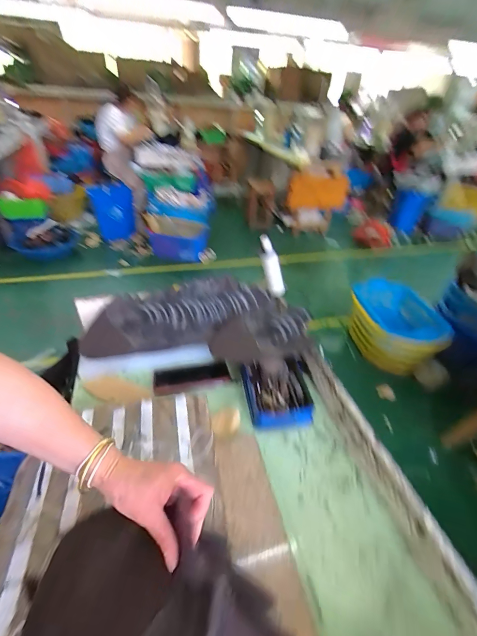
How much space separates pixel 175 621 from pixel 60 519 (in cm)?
26.6

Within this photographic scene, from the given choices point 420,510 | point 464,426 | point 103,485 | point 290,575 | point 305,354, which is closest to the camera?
point 103,485

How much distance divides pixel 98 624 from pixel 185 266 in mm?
2447

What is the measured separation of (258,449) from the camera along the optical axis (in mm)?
531

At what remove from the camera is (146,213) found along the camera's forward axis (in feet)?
7.870

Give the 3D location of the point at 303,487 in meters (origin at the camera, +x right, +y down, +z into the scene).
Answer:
(0.111, 0.290, 0.504)

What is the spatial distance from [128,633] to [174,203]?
99.30 inches

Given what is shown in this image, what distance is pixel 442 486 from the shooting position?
129.3cm

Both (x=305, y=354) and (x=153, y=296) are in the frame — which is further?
(x=153, y=296)

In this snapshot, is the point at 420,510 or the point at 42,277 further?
the point at 42,277

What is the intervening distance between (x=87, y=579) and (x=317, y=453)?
0.388 m

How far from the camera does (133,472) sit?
319 mm

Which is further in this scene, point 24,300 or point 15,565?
point 24,300

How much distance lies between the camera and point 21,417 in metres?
0.314

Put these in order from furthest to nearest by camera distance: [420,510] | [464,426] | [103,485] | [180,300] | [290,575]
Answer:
[464,426] > [180,300] > [420,510] > [290,575] > [103,485]

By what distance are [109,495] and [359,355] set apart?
176.8 cm

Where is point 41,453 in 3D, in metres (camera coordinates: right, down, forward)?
(-0.214, 0.147, 0.321)

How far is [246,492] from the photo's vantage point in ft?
1.558

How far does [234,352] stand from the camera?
69.3 cm

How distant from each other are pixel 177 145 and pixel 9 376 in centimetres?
271.4

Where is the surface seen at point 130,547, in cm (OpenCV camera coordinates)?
(-11.5, 24.3, 31.2)

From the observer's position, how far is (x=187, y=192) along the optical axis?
2498 mm

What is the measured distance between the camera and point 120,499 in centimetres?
30.8
